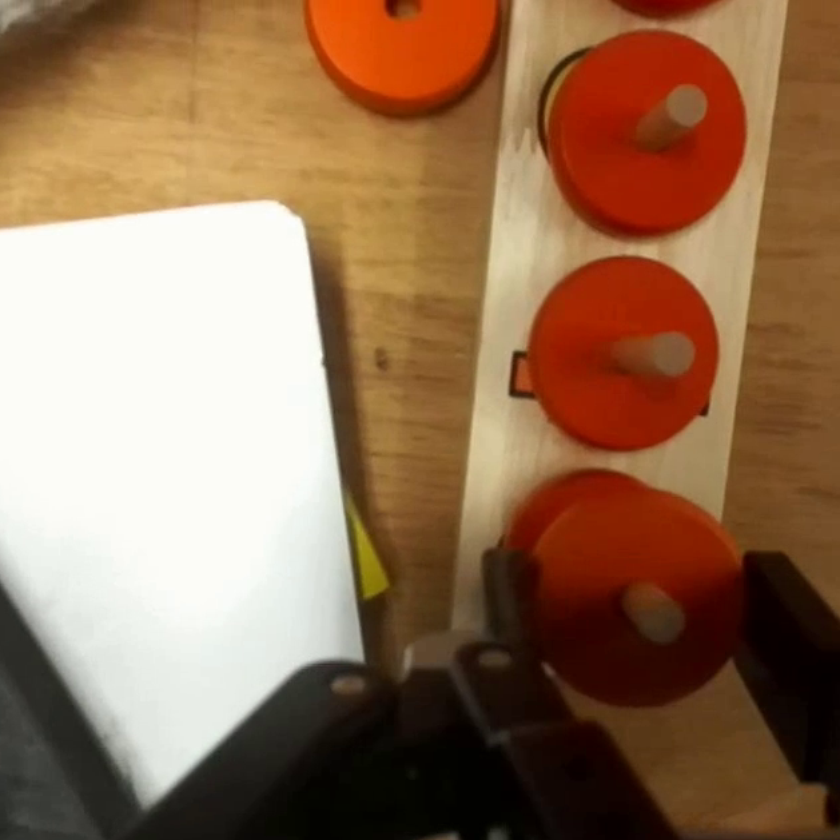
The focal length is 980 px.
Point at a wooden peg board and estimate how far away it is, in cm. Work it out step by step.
Location: (544, 245)
Opposite edges: (484, 301), (746, 325)
Span in pixels = √((746 - 484)² + (325 - 301)²) = 263 px
Real span ≈ 5.3 cm
Depth = focal length × real span / span in pixels = 980 × 5.3 / 263 = 19.7 cm
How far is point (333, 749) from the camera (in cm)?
10.7
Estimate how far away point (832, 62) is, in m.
0.203
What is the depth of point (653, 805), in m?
0.093
